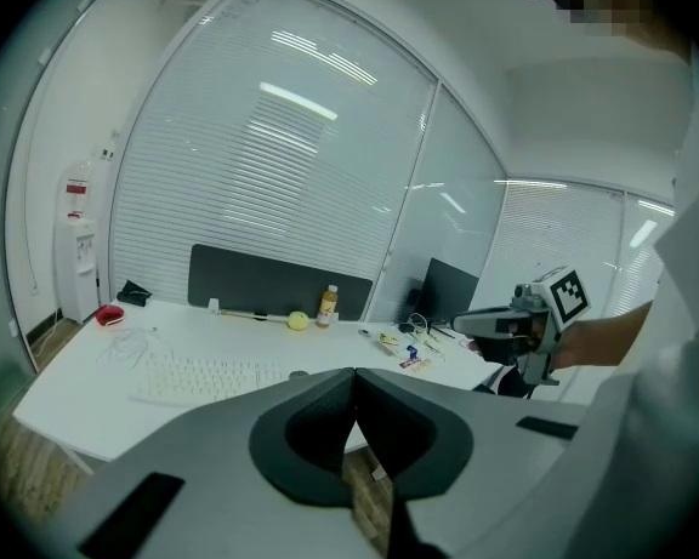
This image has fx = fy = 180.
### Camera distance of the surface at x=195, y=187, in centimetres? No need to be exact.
45 cm, roughly.

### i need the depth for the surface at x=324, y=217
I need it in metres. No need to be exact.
About 0.70 m from the camera.

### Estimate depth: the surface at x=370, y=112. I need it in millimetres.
Approximately 626 mm.

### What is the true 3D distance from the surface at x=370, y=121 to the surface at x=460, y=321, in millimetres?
~851 mm

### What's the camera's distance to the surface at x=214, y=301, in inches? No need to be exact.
Maybe 22 in.

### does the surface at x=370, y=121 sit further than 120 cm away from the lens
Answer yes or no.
no

